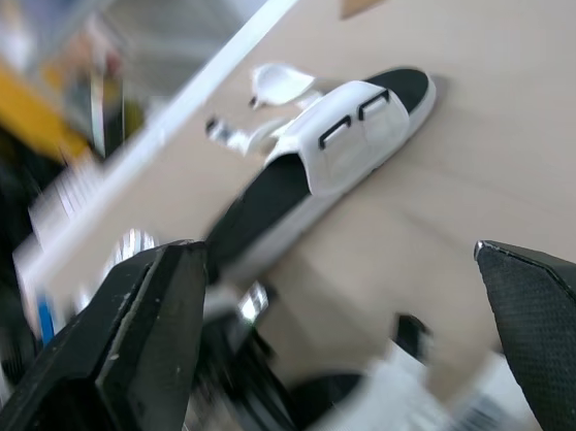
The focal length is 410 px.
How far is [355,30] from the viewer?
40.5 centimetres

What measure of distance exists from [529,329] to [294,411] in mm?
158

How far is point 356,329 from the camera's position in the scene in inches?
8.43

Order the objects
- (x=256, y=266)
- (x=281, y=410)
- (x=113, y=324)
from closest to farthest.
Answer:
(x=113, y=324), (x=281, y=410), (x=256, y=266)

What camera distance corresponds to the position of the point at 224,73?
1.778ft

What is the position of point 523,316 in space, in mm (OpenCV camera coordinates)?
(48, 21, 80)

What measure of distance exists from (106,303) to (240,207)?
0.814 feet

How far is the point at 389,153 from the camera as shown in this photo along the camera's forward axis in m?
0.271

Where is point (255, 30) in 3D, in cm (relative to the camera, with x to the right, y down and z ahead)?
(-4.7, -25.9, 55.9)

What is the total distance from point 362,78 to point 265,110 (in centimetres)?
11.8

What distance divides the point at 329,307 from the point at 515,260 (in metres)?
0.160

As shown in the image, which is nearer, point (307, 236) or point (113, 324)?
point (113, 324)

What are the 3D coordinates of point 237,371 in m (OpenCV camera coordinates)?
(-0.029, 0.090, 0.231)

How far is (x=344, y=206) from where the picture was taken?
0.885 ft

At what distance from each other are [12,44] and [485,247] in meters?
1.280

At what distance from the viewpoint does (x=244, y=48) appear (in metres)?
0.546

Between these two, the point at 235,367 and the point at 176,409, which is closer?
the point at 176,409

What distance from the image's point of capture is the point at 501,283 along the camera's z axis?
0.091m

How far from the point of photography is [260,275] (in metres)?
0.293

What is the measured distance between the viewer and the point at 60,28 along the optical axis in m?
1.008

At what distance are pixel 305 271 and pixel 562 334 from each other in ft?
0.636

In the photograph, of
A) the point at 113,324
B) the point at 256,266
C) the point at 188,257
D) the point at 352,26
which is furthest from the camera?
the point at 352,26

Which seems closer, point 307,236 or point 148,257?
point 148,257
